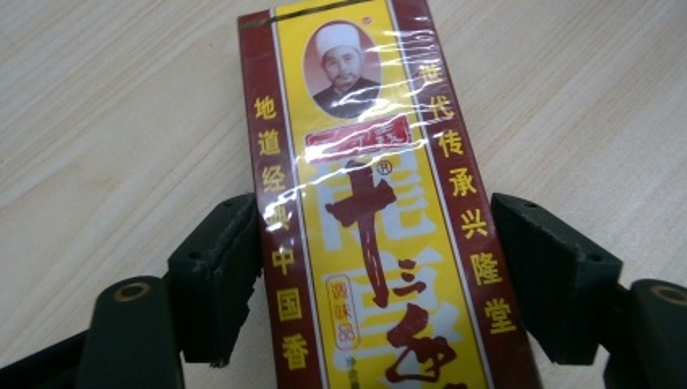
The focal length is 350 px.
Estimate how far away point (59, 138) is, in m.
0.14
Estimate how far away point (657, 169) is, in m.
0.11
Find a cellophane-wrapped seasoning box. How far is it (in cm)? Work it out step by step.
Position in the image: (381, 235)
Endpoints: (259, 213), (481, 187)
Size in the image = sqrt((481 - 259)^2 + (213 - 187)^2) = 224 px
Physical size ≈ 5.3 cm
Distance = focal length * physical size / size in the image = 350 * 5.3 / 224 = 8.3 cm
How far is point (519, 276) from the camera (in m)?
0.08
